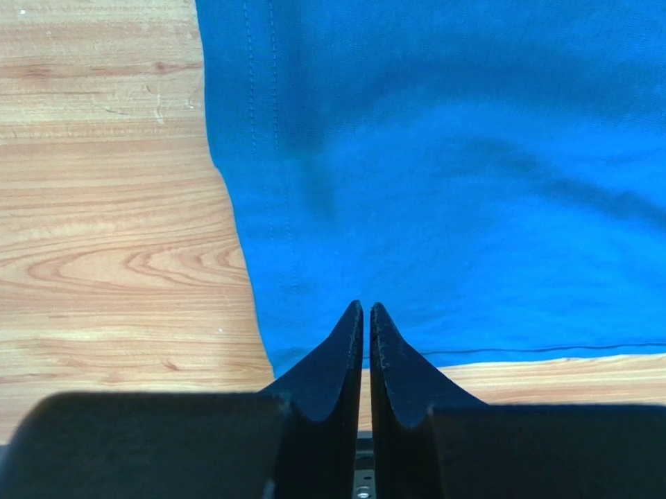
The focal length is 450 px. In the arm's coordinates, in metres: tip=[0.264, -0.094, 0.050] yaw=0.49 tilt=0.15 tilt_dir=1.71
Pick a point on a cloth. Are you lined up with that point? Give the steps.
Cloth: pixel (511, 167)
Spot straight below the gripper: (361, 227)
Error right in the picture ~ 0.055 m
Error up in the picture ~ 0.029 m
Picture right, in the arm's axes = (cos(yaw), sin(yaw)) = (cos(0.49), sin(0.49)) = (0.882, 0.471)
Picture up, in the arm's axes = (-sin(yaw), cos(yaw)) = (-0.471, 0.882)
Move = error right * picture right + error up * picture up = 0.055 * (0.882, 0.471) + 0.029 * (-0.471, 0.882) = (0.035, 0.051) m
Target = tip + move = (0.264, -0.094) + (0.035, 0.051) = (0.299, -0.043) m
Distance to move = sqrt(0.035**2 + 0.051**2) = 0.062 m
Lined up (within 0.02 m)? 0.062 >= 0.02, so no
